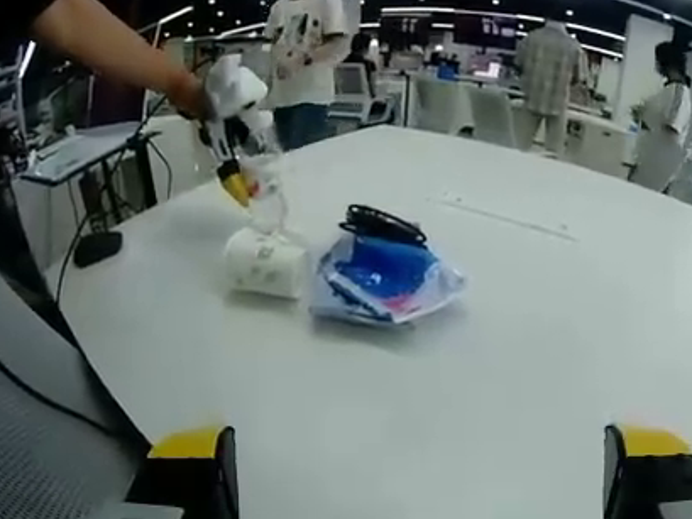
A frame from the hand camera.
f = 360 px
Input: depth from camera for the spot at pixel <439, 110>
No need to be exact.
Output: Estimated at 2.70 m.
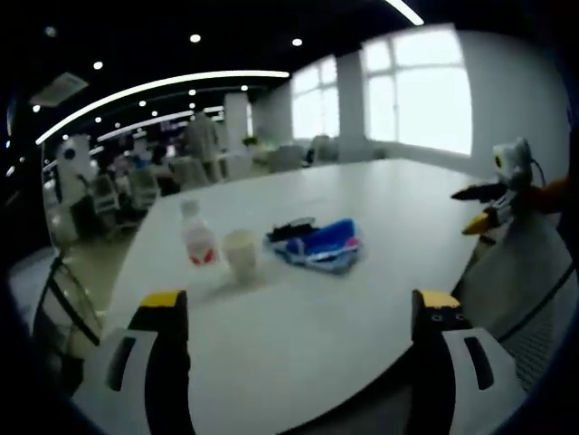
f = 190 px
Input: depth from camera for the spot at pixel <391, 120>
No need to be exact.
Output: Estimated at 2.34 m.
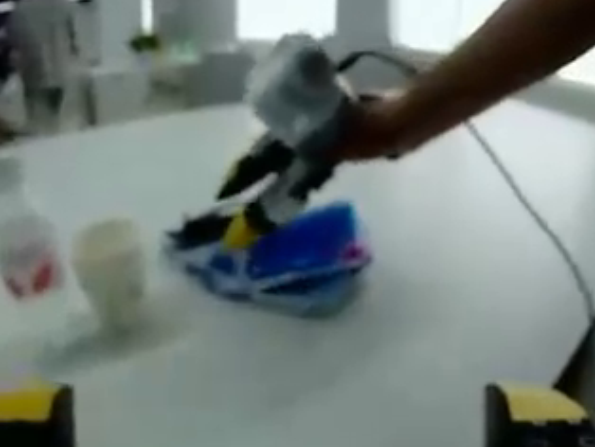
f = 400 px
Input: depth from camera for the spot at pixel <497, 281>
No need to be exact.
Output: Estimated at 0.42 m.
